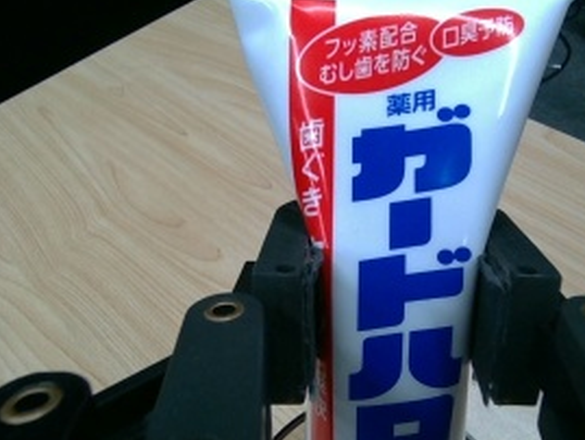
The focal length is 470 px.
Let me check the distance from the point at <299, 255> to the tube at <399, 210>.
Options: 0.051 m | 0.030 m | 0.018 m
-> 0.018 m
What distance is the point at <568, 225> from the camera at?
Options: 1.817 m | 0.979 m | 0.528 m | 0.285 m
-> 0.285 m
Depth to the tube at <399, 210>, please.
Options: 0.236 m | 0.135 m | 0.077 m | 0.413 m
-> 0.077 m
